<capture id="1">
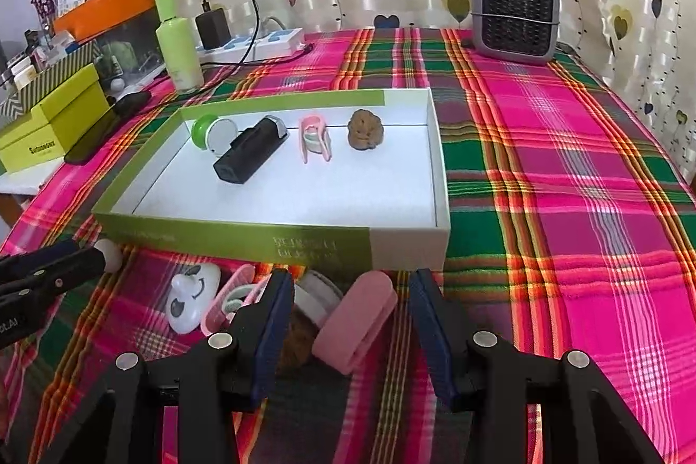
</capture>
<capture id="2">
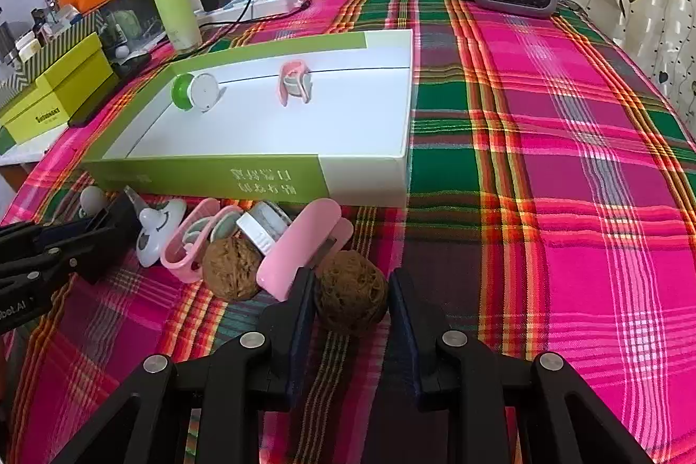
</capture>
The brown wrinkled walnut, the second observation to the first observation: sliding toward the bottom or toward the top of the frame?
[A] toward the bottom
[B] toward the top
[B] toward the top
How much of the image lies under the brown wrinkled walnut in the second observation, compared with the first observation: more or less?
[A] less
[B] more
[A] less
